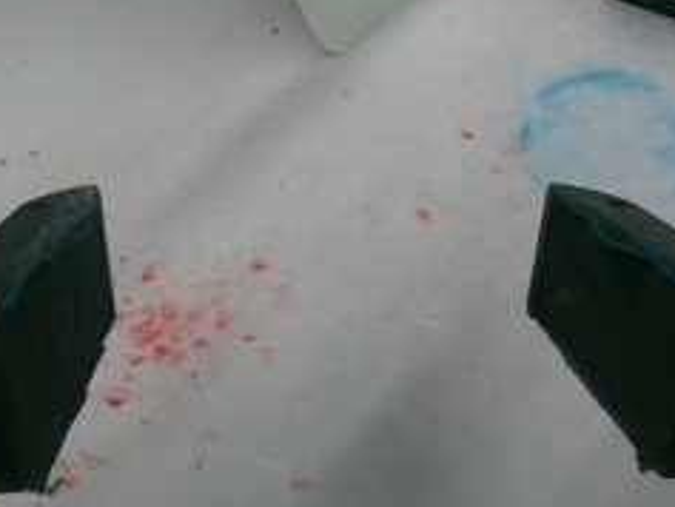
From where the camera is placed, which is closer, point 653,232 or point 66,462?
point 653,232

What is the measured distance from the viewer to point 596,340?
0.320 feet

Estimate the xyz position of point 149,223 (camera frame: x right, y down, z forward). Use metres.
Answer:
(-0.057, -0.009, 0.184)

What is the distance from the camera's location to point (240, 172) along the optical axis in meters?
0.19

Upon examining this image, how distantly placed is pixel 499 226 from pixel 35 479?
0.403ft

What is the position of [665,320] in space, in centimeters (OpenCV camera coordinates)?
(4.3, 0.9, 8.4)

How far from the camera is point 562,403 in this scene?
136 mm

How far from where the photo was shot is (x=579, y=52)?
0.19 metres

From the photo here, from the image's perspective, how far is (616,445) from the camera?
13.0 cm

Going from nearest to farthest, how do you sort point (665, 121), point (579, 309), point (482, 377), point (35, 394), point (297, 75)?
point (35, 394) < point (579, 309) < point (482, 377) < point (665, 121) < point (297, 75)

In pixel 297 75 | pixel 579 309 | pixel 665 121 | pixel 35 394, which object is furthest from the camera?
pixel 297 75

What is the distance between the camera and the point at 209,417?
148 mm

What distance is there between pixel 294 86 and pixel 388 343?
9.7 centimetres

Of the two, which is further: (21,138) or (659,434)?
(21,138)

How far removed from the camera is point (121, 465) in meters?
0.14

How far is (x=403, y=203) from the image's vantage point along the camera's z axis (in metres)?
0.17

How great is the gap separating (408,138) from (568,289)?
90 mm

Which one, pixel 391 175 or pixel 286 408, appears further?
pixel 391 175

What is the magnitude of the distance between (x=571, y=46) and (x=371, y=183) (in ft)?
0.24

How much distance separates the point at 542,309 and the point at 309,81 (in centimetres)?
12.2

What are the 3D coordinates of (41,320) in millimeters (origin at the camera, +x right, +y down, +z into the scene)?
(-40, 9, 79)

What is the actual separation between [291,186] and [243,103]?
0.135 ft

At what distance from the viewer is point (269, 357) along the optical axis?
153mm
